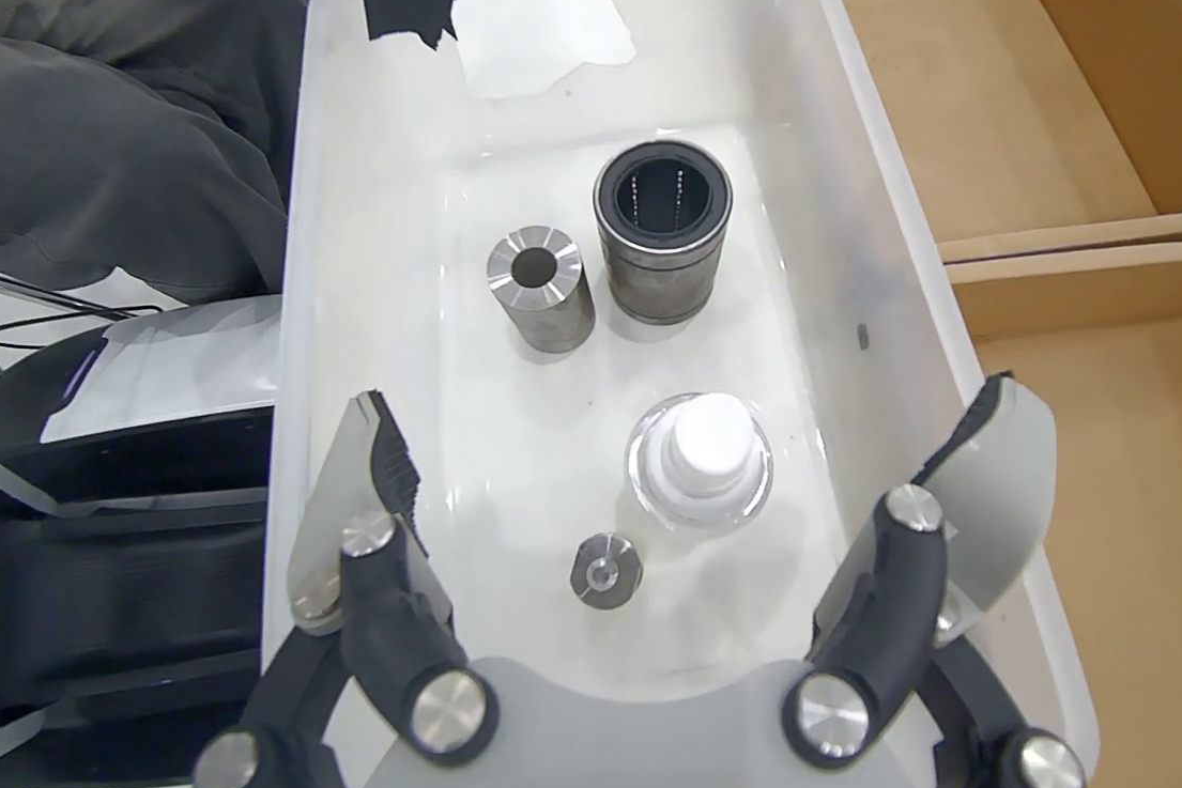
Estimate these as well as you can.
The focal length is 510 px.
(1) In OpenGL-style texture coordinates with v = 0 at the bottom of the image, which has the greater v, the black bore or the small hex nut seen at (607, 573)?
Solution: The black bore
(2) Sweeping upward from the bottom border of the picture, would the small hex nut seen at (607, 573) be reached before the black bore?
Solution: Yes
